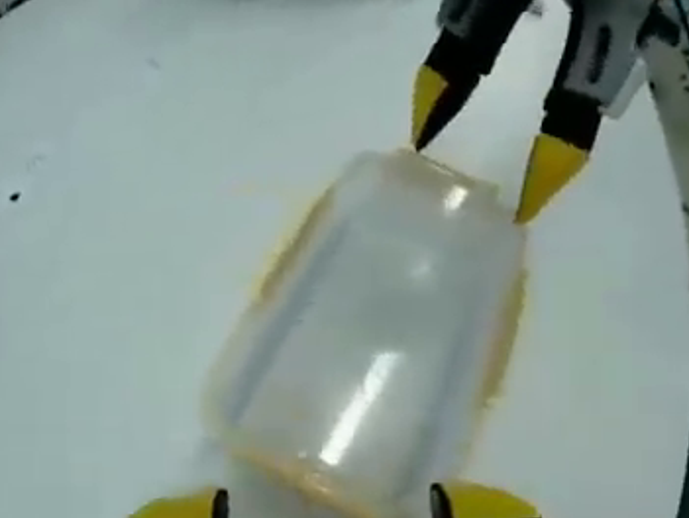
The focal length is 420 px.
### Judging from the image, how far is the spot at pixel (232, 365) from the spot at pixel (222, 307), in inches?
1.5 in

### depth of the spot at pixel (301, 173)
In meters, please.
0.312 m

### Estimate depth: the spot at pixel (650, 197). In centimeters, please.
36.4 cm

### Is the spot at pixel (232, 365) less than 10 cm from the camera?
no

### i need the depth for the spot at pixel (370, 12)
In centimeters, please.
49.8 cm

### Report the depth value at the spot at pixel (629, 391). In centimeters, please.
24.0 cm

